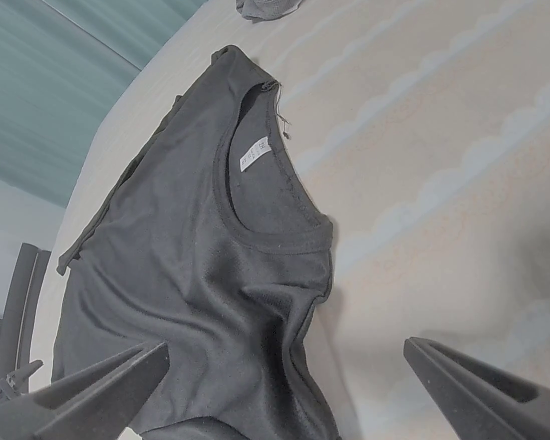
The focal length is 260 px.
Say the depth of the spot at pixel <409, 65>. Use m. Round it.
0.15 meters
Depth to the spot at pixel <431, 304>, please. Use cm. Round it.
10 centimeters
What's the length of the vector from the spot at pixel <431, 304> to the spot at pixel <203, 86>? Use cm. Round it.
34 centimeters
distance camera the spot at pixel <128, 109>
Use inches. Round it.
30 inches
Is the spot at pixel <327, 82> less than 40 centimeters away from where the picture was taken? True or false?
true
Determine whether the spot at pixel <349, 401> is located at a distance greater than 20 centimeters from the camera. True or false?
false
